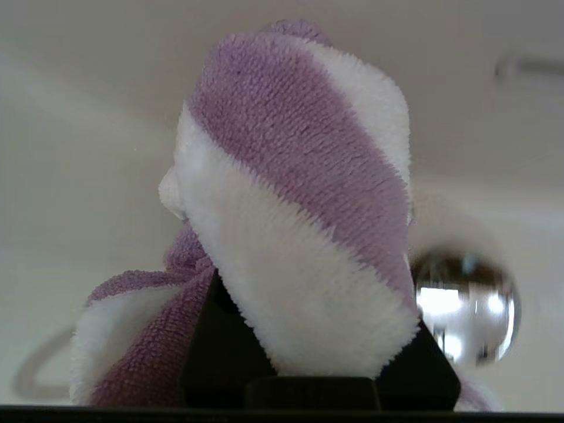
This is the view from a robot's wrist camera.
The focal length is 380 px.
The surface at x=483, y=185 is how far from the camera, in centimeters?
Around 24.8 centimeters.
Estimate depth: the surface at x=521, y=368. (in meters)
Around 0.236 meters.
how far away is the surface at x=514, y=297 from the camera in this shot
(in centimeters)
Around 24.3 centimeters.
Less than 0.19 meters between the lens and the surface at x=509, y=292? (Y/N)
N.
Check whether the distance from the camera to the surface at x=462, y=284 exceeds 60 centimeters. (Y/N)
N.
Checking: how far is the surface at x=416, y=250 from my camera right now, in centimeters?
Around 23.2 centimeters.
